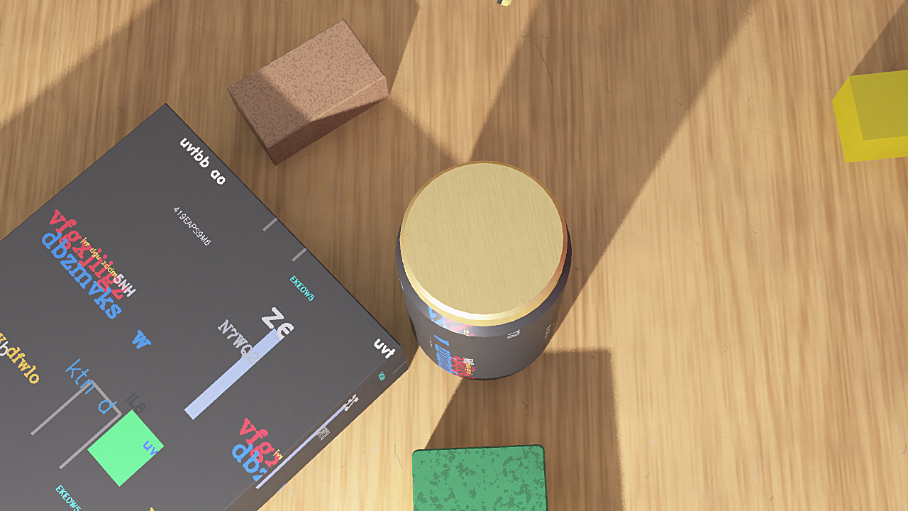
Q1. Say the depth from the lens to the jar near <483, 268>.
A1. 51.0 cm

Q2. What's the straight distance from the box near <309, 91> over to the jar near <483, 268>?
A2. 19.0 cm

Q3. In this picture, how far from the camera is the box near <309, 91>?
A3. 64.5 cm

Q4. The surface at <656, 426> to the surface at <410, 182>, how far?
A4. 18.9 cm

